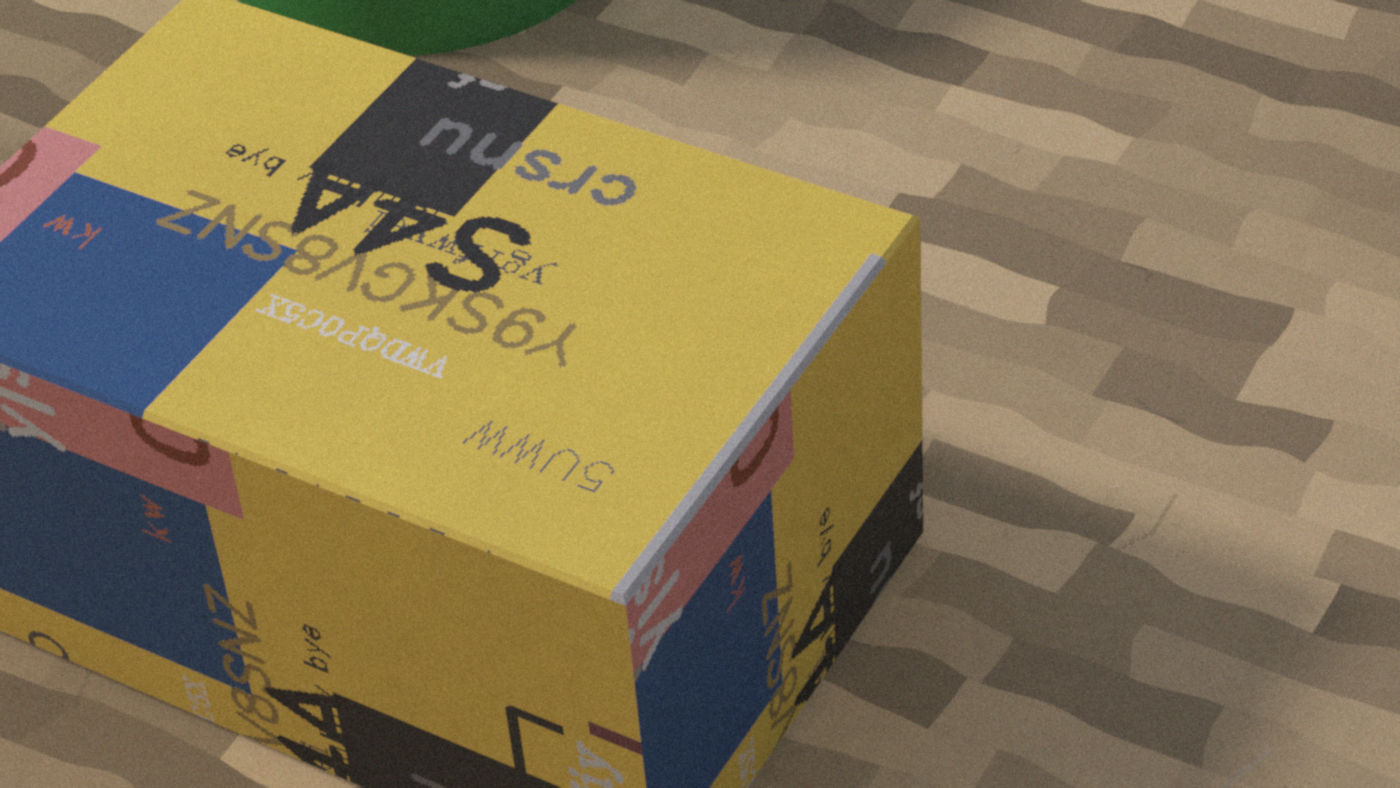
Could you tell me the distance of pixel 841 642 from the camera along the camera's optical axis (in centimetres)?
44.6

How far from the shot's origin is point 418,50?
557 millimetres

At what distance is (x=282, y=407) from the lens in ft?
1.31

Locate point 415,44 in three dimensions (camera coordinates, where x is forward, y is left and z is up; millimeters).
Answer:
(556, 52, 64)

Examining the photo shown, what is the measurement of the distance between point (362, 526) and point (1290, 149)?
207 millimetres

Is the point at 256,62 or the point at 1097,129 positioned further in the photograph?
the point at 1097,129

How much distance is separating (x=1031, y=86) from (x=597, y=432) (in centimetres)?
17.6

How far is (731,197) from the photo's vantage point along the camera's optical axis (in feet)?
1.39

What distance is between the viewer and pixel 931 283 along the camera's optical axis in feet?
1.66

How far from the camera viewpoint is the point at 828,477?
1.376ft

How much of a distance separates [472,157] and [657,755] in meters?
0.09

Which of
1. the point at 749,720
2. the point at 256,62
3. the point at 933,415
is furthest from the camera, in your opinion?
the point at 933,415

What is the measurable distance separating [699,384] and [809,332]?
0.02 m

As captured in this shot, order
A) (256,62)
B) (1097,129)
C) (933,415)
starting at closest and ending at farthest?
(256,62) < (933,415) < (1097,129)

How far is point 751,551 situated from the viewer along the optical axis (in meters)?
0.40

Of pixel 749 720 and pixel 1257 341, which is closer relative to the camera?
pixel 749 720

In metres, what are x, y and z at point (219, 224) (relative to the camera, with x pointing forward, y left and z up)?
(0.426, 0.067, 0.024)

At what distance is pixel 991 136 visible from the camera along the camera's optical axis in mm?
532

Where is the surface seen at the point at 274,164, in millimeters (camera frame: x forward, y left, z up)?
(435, 61, 33)

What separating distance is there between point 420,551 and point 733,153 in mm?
164

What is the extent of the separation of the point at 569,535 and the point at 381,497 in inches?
1.00

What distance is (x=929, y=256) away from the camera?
1.673ft
